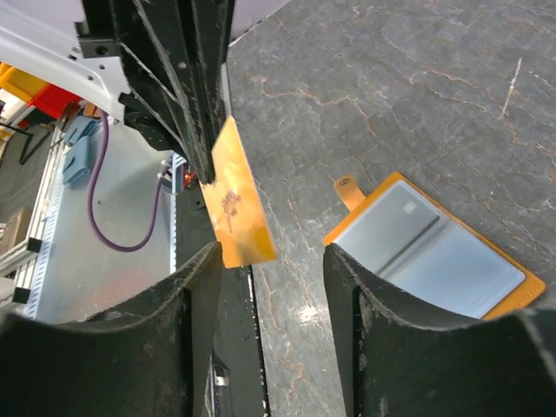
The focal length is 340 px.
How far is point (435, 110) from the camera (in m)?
0.35
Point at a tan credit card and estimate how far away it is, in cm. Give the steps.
Location: (232, 201)
Endpoints: (215, 144), (251, 263)
Size in pixels = √((251 - 215)² + (263 - 144)²) = 124 px
Actual size ≈ 5.3 cm
Depth = focal length × actual size / size in pixels = 340 × 5.3 / 124 = 14.5 cm
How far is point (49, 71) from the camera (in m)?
0.37
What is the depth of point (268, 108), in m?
0.50
